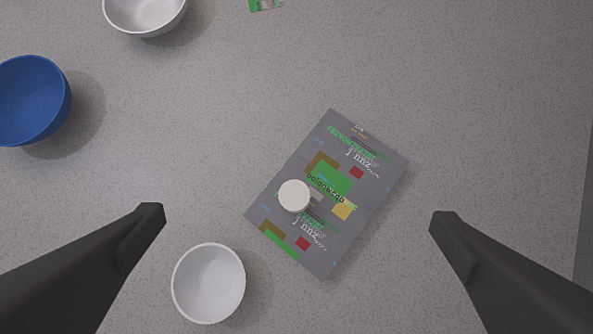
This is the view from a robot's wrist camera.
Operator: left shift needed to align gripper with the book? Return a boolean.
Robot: false
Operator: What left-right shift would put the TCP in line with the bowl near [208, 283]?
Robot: It's 11.1 centimetres left.
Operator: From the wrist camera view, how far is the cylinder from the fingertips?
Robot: Something like 21.0 centimetres.
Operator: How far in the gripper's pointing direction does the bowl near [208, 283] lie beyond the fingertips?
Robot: Around 15.7 centimetres to go.
